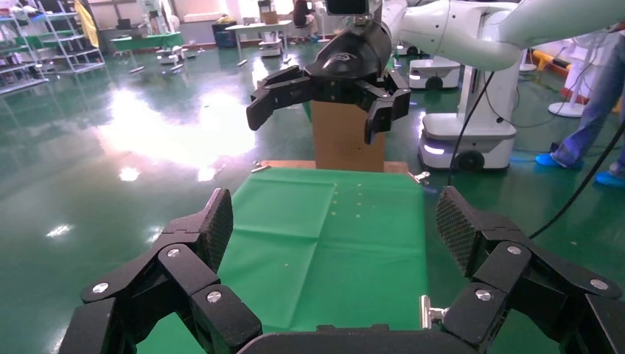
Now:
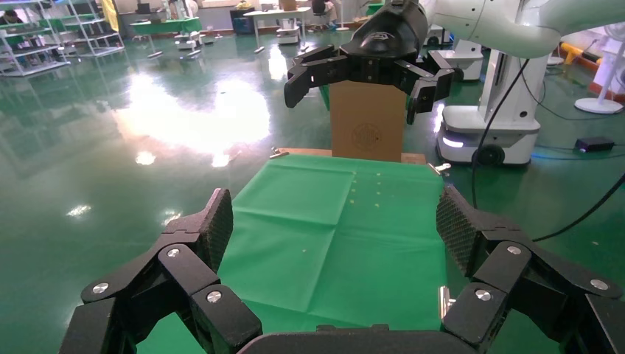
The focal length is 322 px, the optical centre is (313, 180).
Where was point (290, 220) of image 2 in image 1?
[272, 234]
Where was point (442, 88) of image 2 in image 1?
[400, 107]
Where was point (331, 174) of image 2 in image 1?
[313, 186]
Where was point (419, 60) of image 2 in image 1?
[381, 79]
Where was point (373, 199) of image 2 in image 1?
[354, 210]
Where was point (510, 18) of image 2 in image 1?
[472, 34]
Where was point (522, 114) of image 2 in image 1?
[499, 120]
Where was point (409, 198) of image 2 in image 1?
[390, 207]
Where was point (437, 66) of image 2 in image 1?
[395, 85]
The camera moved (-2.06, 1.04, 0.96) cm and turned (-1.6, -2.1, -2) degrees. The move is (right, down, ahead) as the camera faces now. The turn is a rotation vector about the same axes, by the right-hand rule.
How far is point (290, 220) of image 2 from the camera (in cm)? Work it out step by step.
Match in image 1: (272, 234)
Lens distortion: small
With the camera's turn undone = (272, 234) rotated by (1.6, 2.1, 2) degrees = (282, 223)
Parallax in x = 282 - 290 = -8 px, too small to triangulate
Estimated depth ≈ 85.3 cm
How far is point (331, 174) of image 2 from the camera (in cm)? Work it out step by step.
Match in image 1: (313, 186)
Lens distortion: small
With the camera's turn undone = (313, 186) rotated by (1.6, 2.1, 2) degrees = (325, 177)
Parallax in x = 325 - 331 = -6 px, too small to triangulate
Estimated depth ≈ 104.1 cm
